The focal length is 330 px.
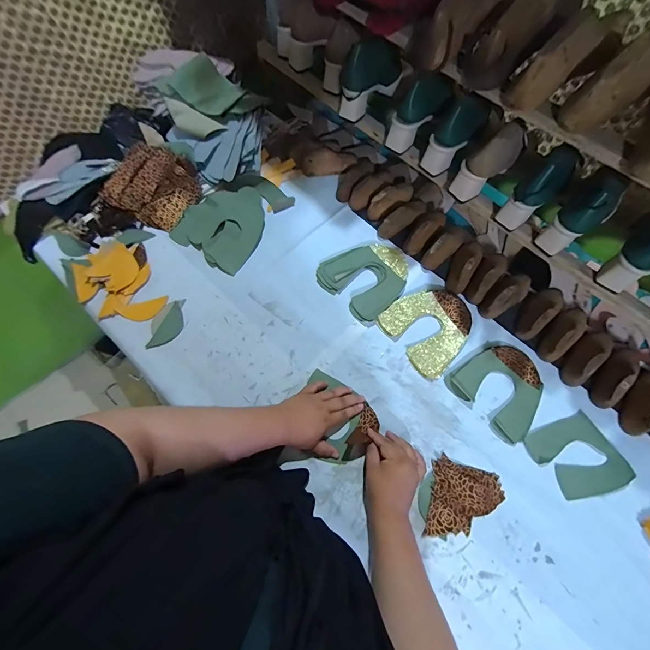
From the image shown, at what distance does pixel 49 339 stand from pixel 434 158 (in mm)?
1559

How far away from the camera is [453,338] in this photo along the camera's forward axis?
651 millimetres

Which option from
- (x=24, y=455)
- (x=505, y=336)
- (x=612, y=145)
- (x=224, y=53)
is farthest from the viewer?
(x=224, y=53)

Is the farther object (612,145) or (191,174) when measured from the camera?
(191,174)

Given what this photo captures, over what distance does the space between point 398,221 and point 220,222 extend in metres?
0.405

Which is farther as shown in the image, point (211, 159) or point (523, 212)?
point (211, 159)

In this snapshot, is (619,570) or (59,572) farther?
(619,570)

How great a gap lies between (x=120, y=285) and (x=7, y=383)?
1.107 metres

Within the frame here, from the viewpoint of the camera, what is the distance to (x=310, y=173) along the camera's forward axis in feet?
2.716

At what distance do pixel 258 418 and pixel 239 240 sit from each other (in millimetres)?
433

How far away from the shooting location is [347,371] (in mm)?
637

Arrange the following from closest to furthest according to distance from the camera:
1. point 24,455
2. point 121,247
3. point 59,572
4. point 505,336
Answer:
point 59,572 < point 24,455 < point 505,336 < point 121,247

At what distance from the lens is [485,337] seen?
0.657 meters

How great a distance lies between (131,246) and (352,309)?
51.7 centimetres

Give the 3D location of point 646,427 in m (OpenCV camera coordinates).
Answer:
(0.539, 0.173, 0.556)

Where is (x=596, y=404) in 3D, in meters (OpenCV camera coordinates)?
(0.499, 0.148, 0.609)

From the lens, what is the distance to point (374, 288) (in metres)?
0.695

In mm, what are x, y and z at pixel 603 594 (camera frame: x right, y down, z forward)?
(418, 405, 492)

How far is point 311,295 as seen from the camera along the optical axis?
70.2 centimetres

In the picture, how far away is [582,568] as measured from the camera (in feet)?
1.657

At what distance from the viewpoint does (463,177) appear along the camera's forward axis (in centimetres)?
62.6

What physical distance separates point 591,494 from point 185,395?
2.377ft

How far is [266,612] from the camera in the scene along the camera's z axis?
0.238 metres
